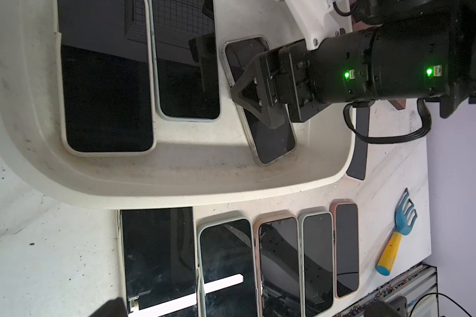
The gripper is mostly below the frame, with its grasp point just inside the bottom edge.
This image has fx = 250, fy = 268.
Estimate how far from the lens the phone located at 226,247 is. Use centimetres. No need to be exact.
The picture puts the phone located at 226,247 at a depth of 29 centimeters.

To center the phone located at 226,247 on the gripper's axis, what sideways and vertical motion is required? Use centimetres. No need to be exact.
In the gripper's frame, pointing the fingers straight at the phone located at 226,247 calls for a shift of 3 centimeters to the left and 12 centimeters down.

